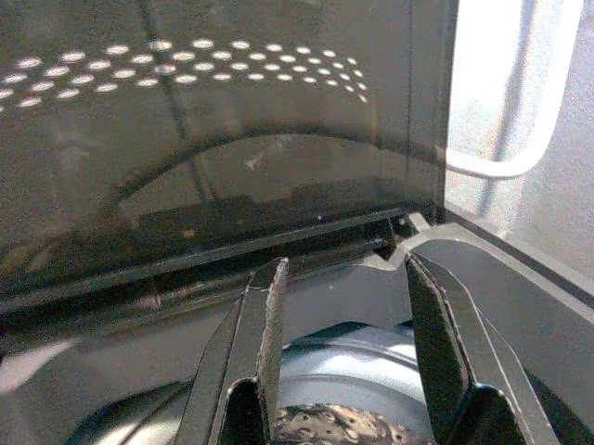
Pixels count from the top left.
The depth of the point at (515, 275) minus the depth of the point at (236, 425) comes out to twenty-one centimetres.
The range from the camera to the point at (60, 185) is twenty-three centimetres.
The point at (109, 329) and the point at (145, 397) differ in depth, and the closer of them is the point at (109, 329).
The distance of the point at (389, 45) from the point at (109, 329) is about twenty-eight centimetres.
The actual distance between the point at (145, 397) and the point at (236, 425) is close to thirty-two centimetres.
